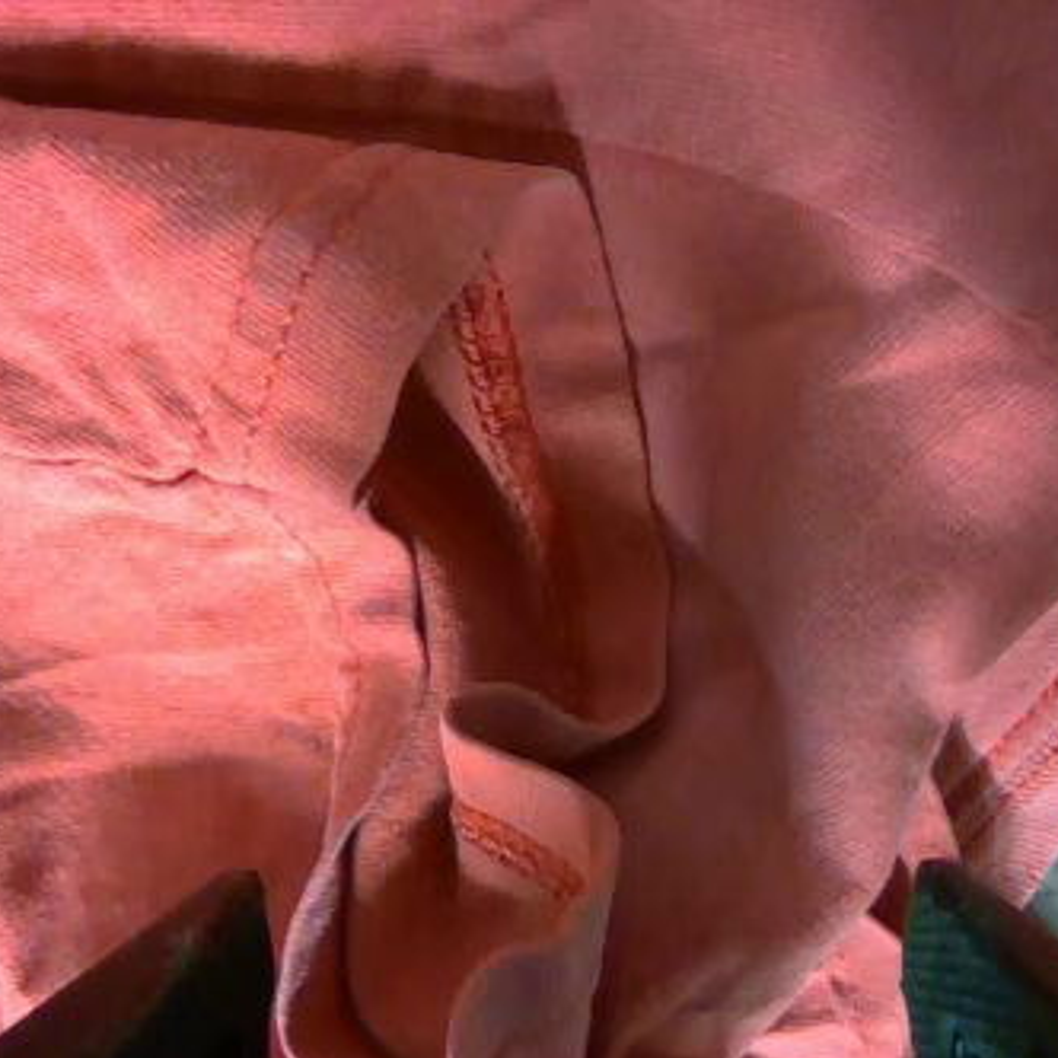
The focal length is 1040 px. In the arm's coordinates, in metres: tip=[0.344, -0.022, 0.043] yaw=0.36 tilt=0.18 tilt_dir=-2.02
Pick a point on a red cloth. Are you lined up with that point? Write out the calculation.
Red cloth: at (536, 473)
Where the gripper would land: (623, 677)
Gap right in the image ≈ -0.012 m
Gap up in the image ≈ 0.024 m
Image right, in the arm's axes = (cos(yaw), sin(yaw)) = (cos(0.36), sin(0.36)) = (0.936, 0.352)
Image up, in the arm's axes = (-sin(yaw), cos(yaw)) = (-0.352, 0.936)
Move = gap right × image right + gap up × image up = -0.012 × (0.936, 0.352) + 0.024 × (-0.352, 0.936) = (-0.020, 0.018) m
New position = tip + move = (0.344, -0.022) + (-0.020, 0.018) = (0.324, -0.004) m
Length of the move = √((-0.020)² + 0.018²) = 0.027 m
Lined up (within 0.02 m)? 0.027 ≥ 0.02, so no
